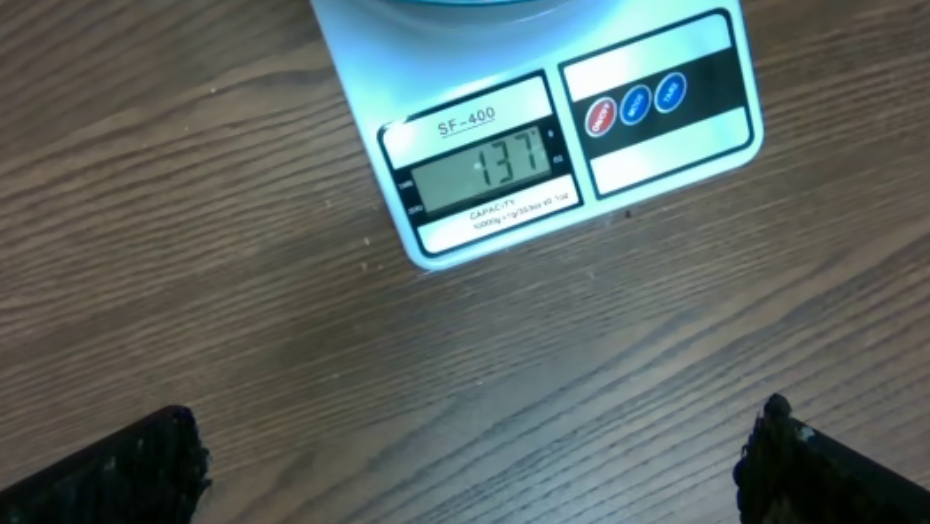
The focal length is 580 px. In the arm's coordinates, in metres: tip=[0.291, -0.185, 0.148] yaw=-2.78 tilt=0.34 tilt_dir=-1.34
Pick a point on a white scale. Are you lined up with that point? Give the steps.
White scale: at (550, 108)
Spot straight below the gripper: (467, 271)
Offset right in the picture: about 0.032 m
Offset up in the picture: about 0.067 m
Picture right, in the arm's axes = (cos(yaw), sin(yaw)) = (cos(-2.78), sin(-2.78)) = (-0.935, -0.354)
Picture up, in the arm's axes = (-sin(yaw), cos(yaw)) = (0.354, -0.935)
Move = offset right * picture right + offset up * picture up = 0.032 * (-0.935, -0.354) + 0.067 * (0.354, -0.935) = (-0.006, -0.074) m
Target = tip + move = (0.291, -0.185) + (-0.006, -0.074) = (0.285, -0.259) m
Distance to move = sqrt((-0.006)^2 + (-0.074)^2) = 0.074 m
Lined up (within 0.02 m)? 0.074 >= 0.02, so no
